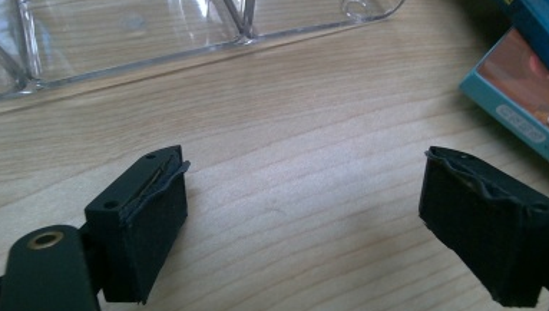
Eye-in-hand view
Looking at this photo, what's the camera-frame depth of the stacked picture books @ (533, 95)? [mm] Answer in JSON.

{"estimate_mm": 120}

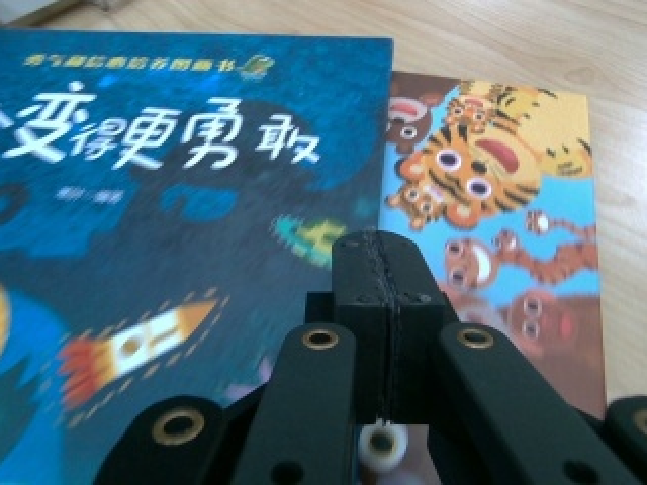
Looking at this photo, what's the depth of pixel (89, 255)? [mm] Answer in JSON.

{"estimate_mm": 134}

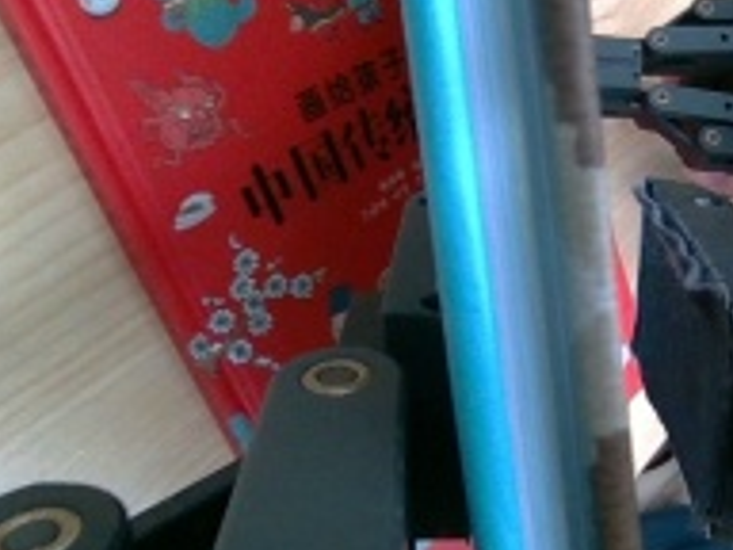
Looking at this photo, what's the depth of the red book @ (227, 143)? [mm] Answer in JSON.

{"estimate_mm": 229}

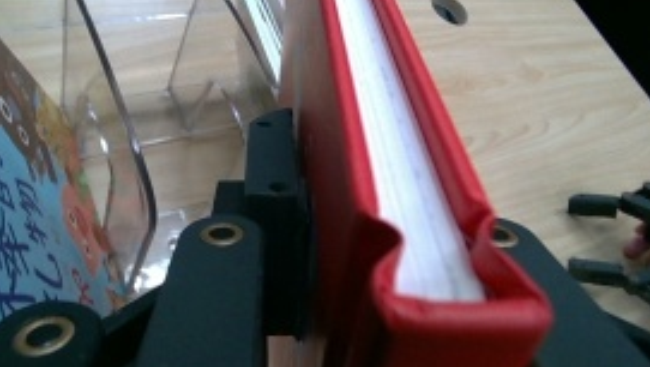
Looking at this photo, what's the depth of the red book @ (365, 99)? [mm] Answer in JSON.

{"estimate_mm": 73}

